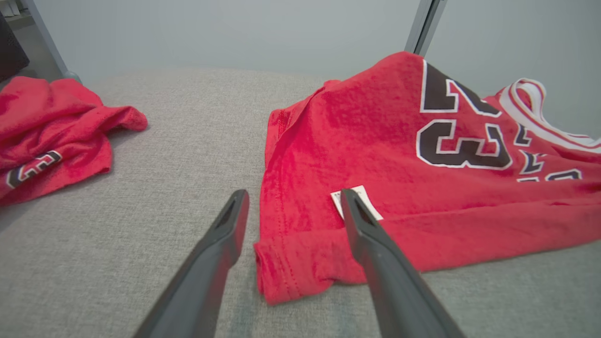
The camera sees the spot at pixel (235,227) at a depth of 0.082 m.
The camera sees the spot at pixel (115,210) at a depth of 0.159 m.
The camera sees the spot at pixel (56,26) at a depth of 0.567 m.
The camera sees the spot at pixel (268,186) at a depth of 0.172 m.
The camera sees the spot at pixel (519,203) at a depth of 0.154 m.
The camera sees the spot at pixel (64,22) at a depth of 0.562 m.
